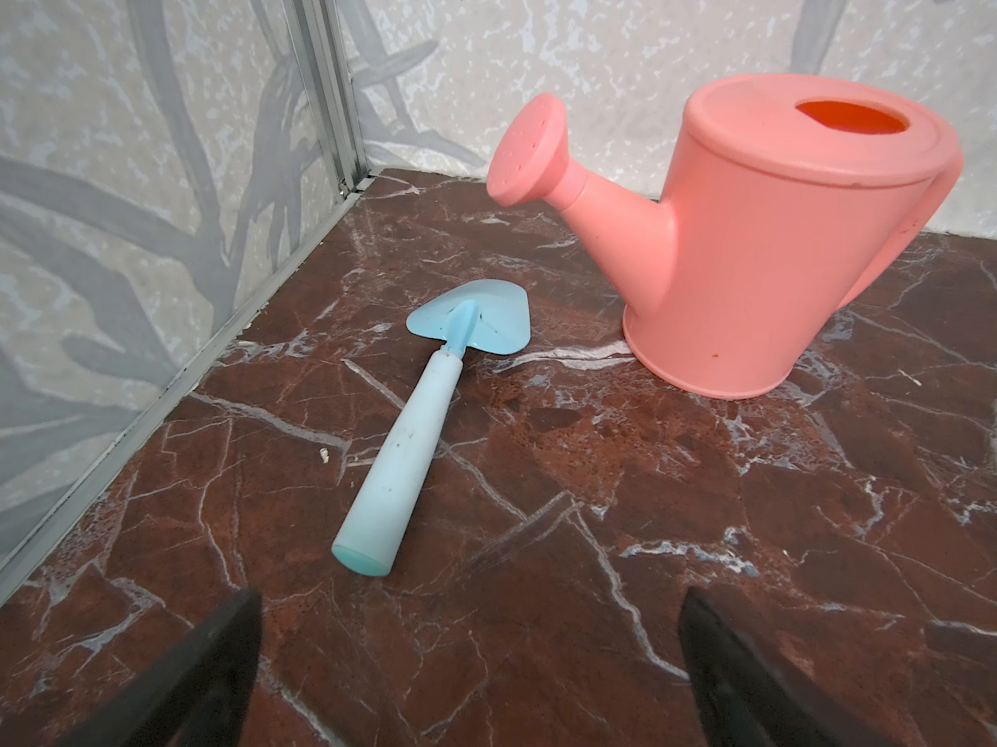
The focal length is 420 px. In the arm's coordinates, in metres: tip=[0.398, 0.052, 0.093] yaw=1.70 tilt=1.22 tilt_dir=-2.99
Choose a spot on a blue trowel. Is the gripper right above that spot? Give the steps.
Blue trowel: pixel (411, 442)
Spot straight below the gripper: (475, 689)
Gap right in the image ≈ -0.027 m
Gap up in the image ≈ 0.082 m
Image right, in the arm's axes = (cos(yaw), sin(yaw)) = (cos(1.70), sin(1.70)) = (-0.129, 0.992)
Image up, in the arm's axes = (-sin(yaw), cos(yaw)) = (-0.992, -0.129)
Move = gap right × image right + gap up × image up = -0.027 × (-0.129, 0.992) + 0.082 × (-0.992, -0.129) = (-0.078, -0.037) m
Goal = tip + move = (0.398, 0.052) + (-0.078, -0.037) = (0.320, 0.015) m
Length of the move = √((-0.078)² + (-0.037)²) = 0.086 m
Lined up (within 0.02 m)? 0.086 ≥ 0.02, so no
